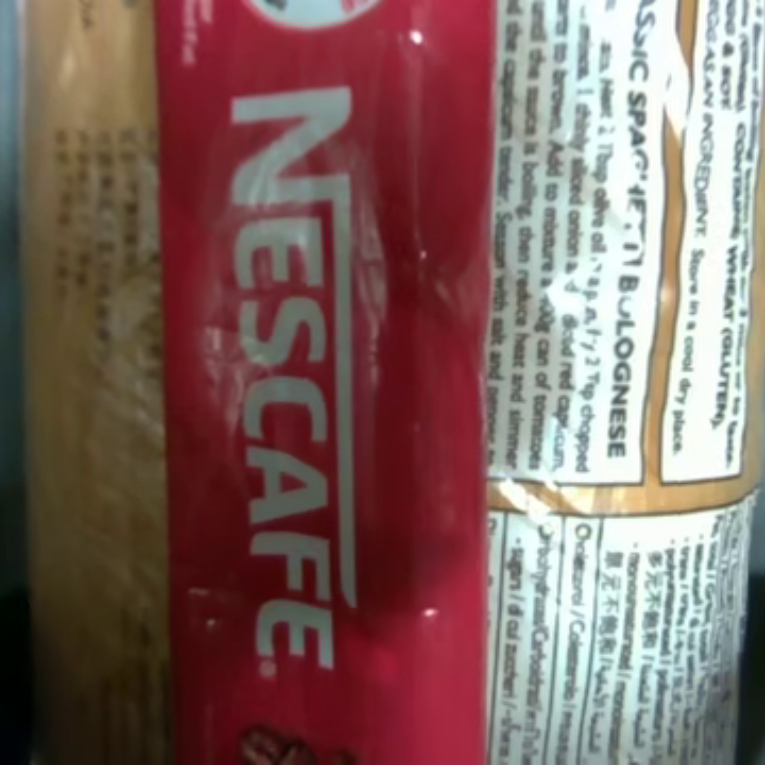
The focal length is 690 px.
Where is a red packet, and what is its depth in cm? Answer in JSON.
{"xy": [328, 92], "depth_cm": 5.5}
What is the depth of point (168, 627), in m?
0.06
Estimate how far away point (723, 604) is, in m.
0.07
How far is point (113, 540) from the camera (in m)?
0.07
